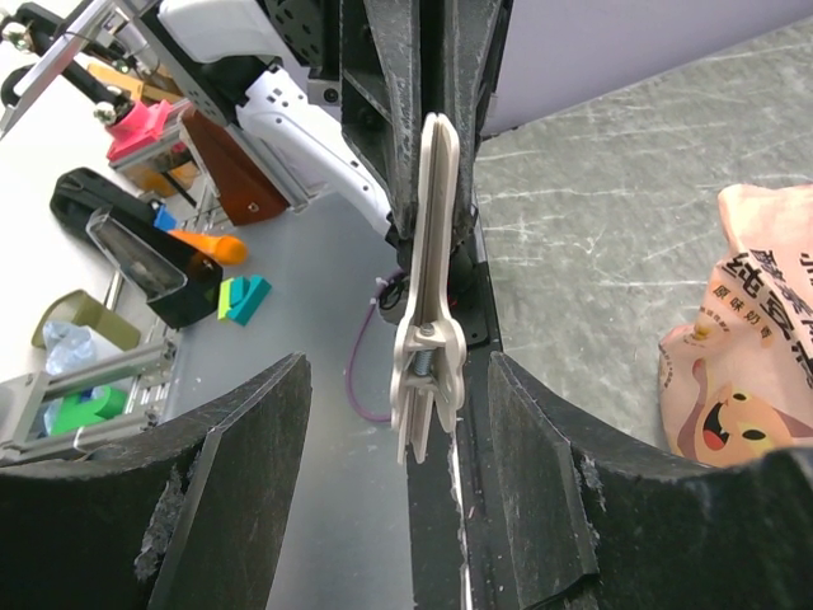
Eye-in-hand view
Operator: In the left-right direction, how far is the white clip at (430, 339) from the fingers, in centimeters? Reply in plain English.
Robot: Roughly 1.0 cm to the right.
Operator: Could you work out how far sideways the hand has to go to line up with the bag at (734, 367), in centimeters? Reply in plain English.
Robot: Roughly 21.9 cm to the right.
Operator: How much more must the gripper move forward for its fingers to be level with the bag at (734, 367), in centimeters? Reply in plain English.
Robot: 10.0 cm ahead.
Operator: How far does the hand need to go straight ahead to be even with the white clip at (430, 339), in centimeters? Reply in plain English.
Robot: The white clip at (430, 339): 1.1 cm.
